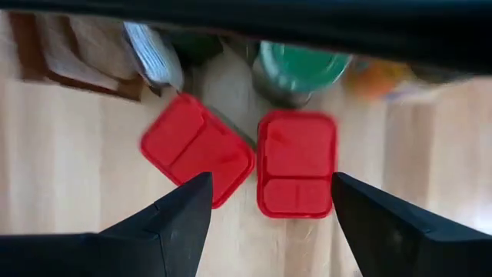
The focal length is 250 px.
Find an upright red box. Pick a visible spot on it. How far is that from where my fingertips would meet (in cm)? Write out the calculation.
Where the fingertips would meet: pixel (274, 182), depth ≈ 10.9 cm
Upright red box: pixel (297, 163), depth ≈ 15.2 cm
Ahead = object depth - fingertip depth = 15.2 - 10.9 = 4.3 cm
Right of the fingertips ≈ 1.8 cm
Down from the fingertips ≈ -0.4 cm
Straight-line distance = √(ahead² + right² + down²) = √(4.3² + 1.8² + (-0.4)²) = 4.7 cm
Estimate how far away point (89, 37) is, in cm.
12.1
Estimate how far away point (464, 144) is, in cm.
22.9
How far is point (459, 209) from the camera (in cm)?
23.2
